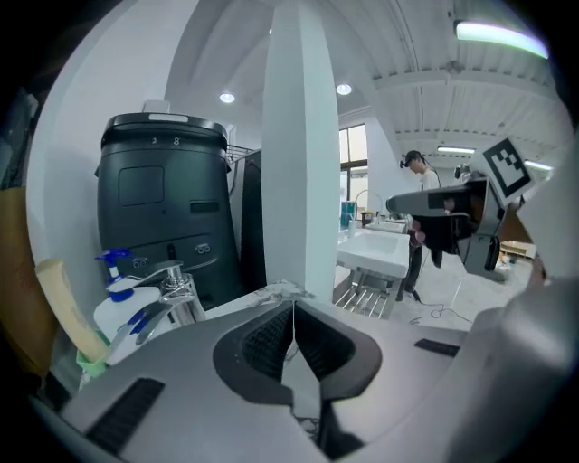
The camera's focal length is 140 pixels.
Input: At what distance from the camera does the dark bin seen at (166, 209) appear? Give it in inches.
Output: 14.4
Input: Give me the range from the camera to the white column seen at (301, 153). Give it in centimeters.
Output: 35.6
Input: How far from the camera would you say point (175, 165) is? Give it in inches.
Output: 14.3
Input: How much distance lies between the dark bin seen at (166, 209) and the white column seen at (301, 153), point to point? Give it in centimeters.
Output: 47.4
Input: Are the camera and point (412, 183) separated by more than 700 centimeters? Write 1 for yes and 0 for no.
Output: 0
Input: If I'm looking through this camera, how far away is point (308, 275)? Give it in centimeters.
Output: 43.1
